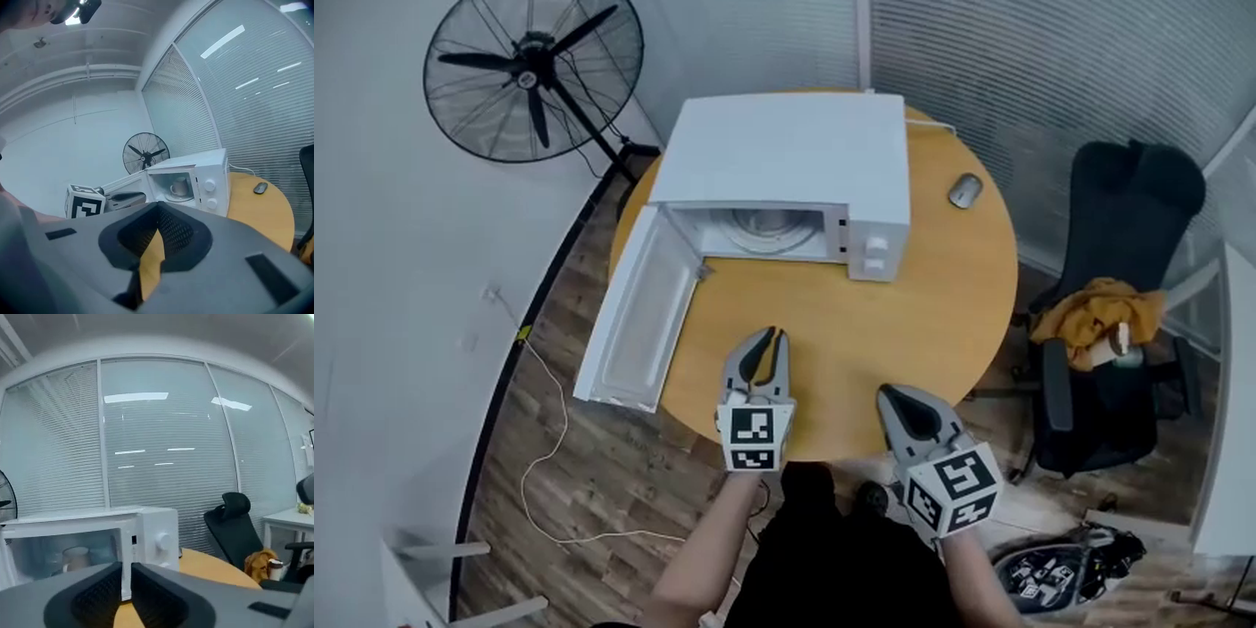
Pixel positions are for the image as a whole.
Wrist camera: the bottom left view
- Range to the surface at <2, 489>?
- 55.2 centimeters.
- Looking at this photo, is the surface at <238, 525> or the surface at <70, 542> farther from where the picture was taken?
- The surface at <238, 525>.
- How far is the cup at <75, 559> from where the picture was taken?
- 25.3 centimeters.
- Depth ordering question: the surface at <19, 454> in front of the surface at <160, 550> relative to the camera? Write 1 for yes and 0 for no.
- 0
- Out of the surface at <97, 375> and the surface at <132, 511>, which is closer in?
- The surface at <132, 511>.
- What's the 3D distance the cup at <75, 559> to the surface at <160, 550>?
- 22.5 centimeters.
